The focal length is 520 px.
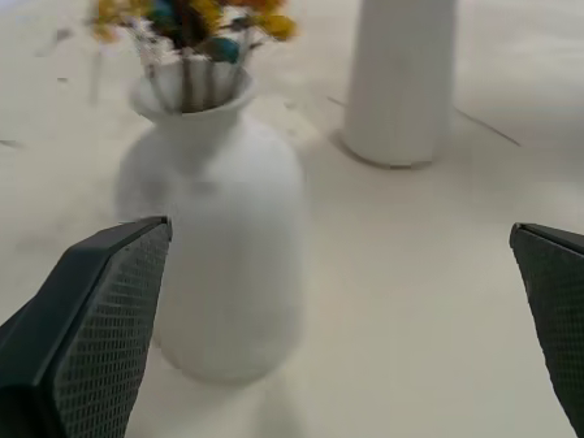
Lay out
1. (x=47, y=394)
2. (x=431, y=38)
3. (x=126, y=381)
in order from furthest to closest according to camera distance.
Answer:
(x=431, y=38), (x=126, y=381), (x=47, y=394)

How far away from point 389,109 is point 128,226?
0.950 feet

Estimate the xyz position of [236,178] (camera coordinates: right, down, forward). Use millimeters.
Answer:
(-21, -15, 192)

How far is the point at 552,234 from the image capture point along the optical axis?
0.297ft

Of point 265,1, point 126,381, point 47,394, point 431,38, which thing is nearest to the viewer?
point 47,394

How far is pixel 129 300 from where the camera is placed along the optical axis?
82 mm

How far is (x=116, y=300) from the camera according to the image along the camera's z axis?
76 millimetres

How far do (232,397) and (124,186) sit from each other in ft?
0.36

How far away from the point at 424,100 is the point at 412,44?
0.04 metres

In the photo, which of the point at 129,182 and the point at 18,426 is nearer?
the point at 18,426

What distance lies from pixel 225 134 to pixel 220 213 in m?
0.03

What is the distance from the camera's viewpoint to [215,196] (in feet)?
0.63

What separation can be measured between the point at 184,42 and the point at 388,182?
0.726 ft

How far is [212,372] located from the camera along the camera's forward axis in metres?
0.24

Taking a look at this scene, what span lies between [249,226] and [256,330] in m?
0.05

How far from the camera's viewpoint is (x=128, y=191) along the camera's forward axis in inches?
7.85

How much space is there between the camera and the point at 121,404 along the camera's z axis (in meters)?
0.08

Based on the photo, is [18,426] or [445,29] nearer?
[18,426]

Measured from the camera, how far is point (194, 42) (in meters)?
0.17

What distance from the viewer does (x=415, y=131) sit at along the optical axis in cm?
36.1

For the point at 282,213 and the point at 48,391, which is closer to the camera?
the point at 48,391

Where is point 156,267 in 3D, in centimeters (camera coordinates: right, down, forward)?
(-2.5, 0.9, 9.8)

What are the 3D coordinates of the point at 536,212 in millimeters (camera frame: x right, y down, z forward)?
(162, -4, 334)
